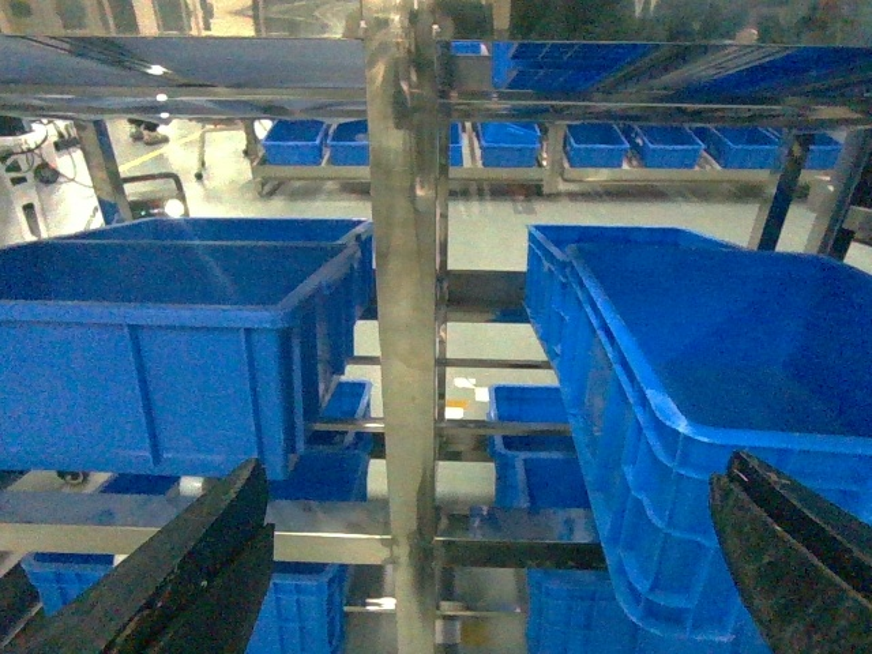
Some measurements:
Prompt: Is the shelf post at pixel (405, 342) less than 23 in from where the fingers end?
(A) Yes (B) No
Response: (A) Yes

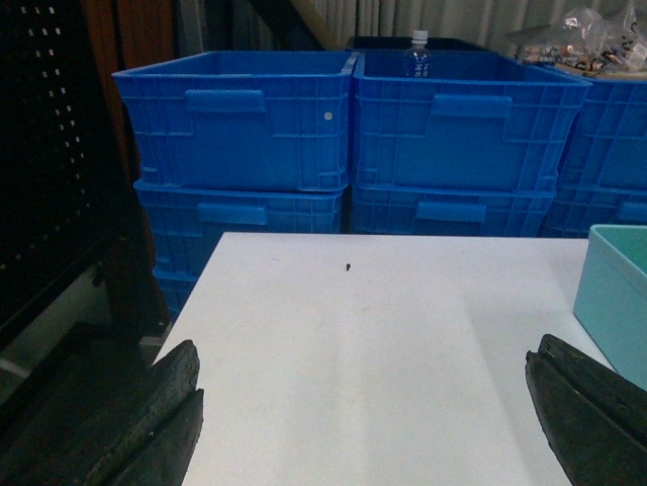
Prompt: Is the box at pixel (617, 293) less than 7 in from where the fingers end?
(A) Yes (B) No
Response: (B) No

